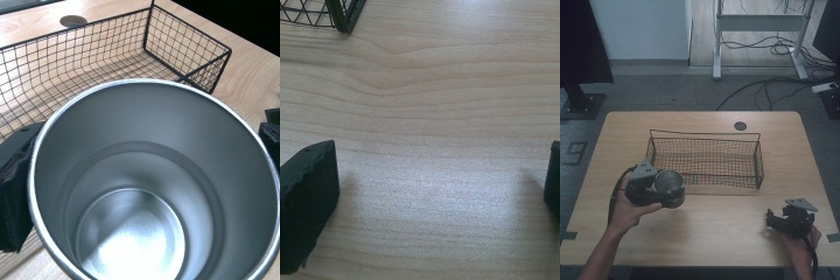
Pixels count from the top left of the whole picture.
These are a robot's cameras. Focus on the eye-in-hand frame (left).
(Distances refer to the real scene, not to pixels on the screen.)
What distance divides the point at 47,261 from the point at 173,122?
179 millimetres

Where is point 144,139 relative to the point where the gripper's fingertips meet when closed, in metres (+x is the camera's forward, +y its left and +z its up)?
(0.003, 0.002, -0.004)

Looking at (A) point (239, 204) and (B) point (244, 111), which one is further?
(B) point (244, 111)

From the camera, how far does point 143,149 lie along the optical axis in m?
0.11

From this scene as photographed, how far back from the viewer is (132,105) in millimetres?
99

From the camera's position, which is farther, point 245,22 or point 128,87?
point 245,22

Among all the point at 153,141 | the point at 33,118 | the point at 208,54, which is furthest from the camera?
the point at 208,54

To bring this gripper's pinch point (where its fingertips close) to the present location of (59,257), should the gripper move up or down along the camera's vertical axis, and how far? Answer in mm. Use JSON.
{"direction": "down", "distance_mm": 31}

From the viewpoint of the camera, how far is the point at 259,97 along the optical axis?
404 mm

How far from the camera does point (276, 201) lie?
0.07 m

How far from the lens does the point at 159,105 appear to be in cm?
10.0

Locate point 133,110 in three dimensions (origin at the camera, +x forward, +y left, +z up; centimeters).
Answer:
(10.1, 0.3, 1.2)

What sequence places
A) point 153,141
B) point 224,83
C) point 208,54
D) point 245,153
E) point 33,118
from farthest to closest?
point 208,54, point 224,83, point 33,118, point 153,141, point 245,153

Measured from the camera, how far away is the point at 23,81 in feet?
1.13

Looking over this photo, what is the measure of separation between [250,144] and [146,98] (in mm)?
41

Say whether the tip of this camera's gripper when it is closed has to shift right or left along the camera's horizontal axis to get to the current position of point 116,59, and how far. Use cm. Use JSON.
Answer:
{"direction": "left", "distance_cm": 4.3}

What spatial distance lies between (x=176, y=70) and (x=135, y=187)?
1.046 feet

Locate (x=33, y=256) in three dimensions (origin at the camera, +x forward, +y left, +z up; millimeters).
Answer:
(213, 90, -98)

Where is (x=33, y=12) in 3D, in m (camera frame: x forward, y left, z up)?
(0.472, 0.200, 0.240)

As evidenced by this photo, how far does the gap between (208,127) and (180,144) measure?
0.59 inches

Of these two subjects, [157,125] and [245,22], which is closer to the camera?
[157,125]

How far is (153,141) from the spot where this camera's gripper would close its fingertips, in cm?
0.7

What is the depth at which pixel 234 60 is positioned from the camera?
0.46 meters

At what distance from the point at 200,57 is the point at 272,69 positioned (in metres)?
0.14

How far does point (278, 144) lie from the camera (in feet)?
0.28

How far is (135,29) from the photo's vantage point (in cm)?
47.5

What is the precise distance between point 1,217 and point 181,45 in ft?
1.49
